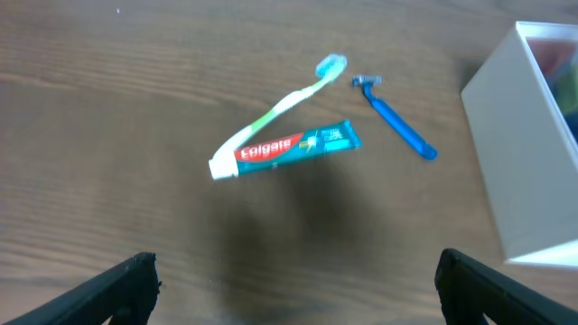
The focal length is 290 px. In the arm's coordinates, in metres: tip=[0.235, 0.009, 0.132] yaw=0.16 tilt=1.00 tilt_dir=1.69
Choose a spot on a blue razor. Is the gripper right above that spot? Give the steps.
Blue razor: at (364, 81)
Where the gripper would land: (277, 307)
Error right in the picture ≈ 0.087 m
Error up in the picture ≈ 0.219 m
Picture right, in the arm's axes = (cos(yaw), sin(yaw)) = (cos(0.16), sin(0.16)) = (0.987, 0.159)
Picture up, in the arm's axes = (-sin(yaw), cos(yaw)) = (-0.159, 0.987)
Move = error right · picture right + error up · picture up = 0.087 · (0.987, 0.159) + 0.219 · (-0.159, 0.987) = (0.051, 0.230) m
New position = tip + move = (0.235, 0.009) + (0.051, 0.230) = (0.286, 0.239) m
Distance to move = √(0.051² + 0.230²) = 0.236 m
Lined up (within 0.02 m)? 0.236 ≥ 0.02, so no
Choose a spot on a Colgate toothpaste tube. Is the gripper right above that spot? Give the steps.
Colgate toothpaste tube: at (334, 138)
Where the gripper would land: (277, 307)
Error right in the picture ≈ 0.050 m
Error up in the picture ≈ 0.148 m
Picture right, in the arm's axes = (cos(yaw), sin(yaw)) = (cos(0.16), sin(0.16)) = (0.987, 0.159)
Picture up, in the arm's axes = (-sin(yaw), cos(yaw)) = (-0.159, 0.987)
Move = error right · picture right + error up · picture up = 0.050 · (0.987, 0.159) + 0.148 · (-0.159, 0.987) = (0.026, 0.154) m
New position = tip + move = (0.235, 0.009) + (0.026, 0.154) = (0.261, 0.163) m
Distance to move = √(0.026² + 0.154²) = 0.156 m
Lined up (within 0.02 m)? 0.156 ≥ 0.02, so no
